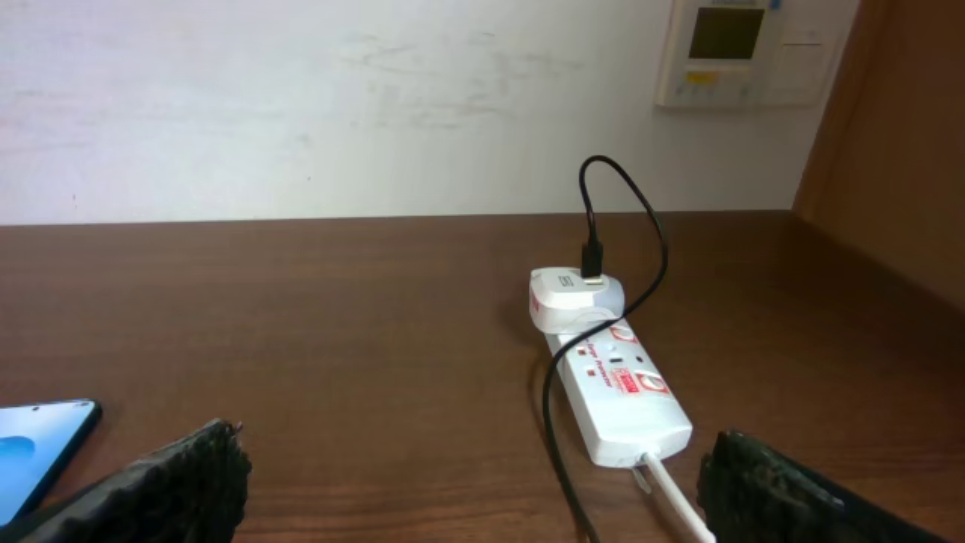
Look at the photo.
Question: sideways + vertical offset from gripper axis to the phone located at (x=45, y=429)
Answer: left: 10.4 inches; down: 5.5 inches

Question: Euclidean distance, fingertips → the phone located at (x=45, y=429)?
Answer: 13.3 inches

